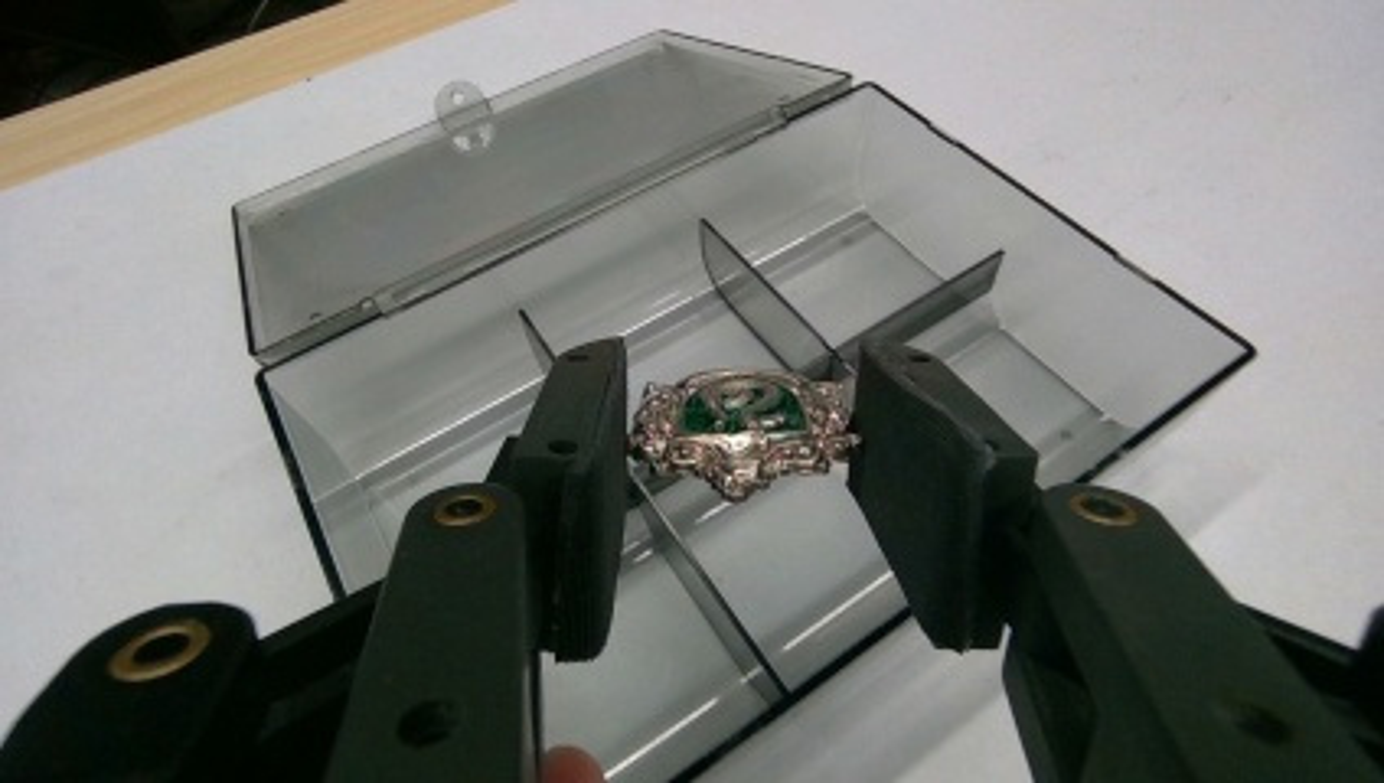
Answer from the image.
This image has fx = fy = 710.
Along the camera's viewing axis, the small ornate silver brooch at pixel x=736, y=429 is 9 centimeters out.
